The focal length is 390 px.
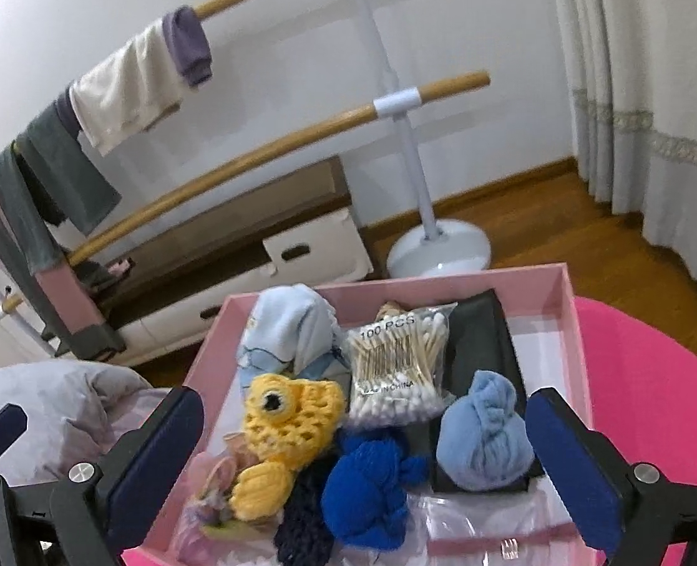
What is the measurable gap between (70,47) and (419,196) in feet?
4.727

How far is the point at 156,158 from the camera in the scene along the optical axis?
1311mm

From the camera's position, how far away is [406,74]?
1.251 m

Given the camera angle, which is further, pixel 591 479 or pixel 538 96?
pixel 538 96

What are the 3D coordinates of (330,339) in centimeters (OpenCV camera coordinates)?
(-1.3, 4.0, 27.0)

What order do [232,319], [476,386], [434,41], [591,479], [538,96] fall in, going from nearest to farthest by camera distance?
[591,479], [476,386], [232,319], [434,41], [538,96]

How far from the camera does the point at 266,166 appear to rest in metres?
1.395

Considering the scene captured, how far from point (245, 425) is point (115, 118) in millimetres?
1079

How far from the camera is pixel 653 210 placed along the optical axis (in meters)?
0.986

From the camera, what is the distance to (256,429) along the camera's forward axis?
21.3 cm

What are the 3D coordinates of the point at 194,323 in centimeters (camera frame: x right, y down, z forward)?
(-58.7, 15.5, 138.2)

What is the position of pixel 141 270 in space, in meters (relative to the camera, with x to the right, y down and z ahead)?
(-0.796, -0.046, 1.330)

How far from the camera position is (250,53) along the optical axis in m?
1.125

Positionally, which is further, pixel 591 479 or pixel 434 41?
pixel 434 41

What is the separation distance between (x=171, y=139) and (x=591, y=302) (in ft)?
4.733

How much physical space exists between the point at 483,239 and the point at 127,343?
1474 mm

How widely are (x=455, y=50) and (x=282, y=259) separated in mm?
994

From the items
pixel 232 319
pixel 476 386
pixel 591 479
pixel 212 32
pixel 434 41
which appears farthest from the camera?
pixel 434 41

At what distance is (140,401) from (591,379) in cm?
75.0

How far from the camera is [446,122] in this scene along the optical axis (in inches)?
54.84

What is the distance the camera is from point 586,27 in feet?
2.881

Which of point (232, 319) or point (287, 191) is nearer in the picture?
point (232, 319)

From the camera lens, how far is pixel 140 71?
83.7 centimetres
